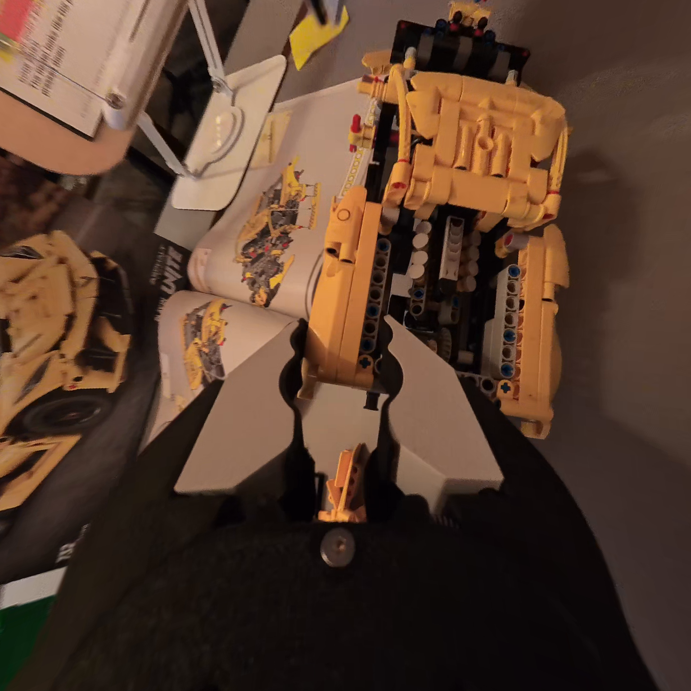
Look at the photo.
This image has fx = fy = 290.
Measured from the camera, the surface at (597, 456) is 5.8 in away.
Measured from the camera, the surface at (583, 96) is 7.4 in away.
Measured from the camera, the surface at (285, 361) is 4.0 in away.
Measured from the camera, the surface at (49, 581) is 14.5 in away.
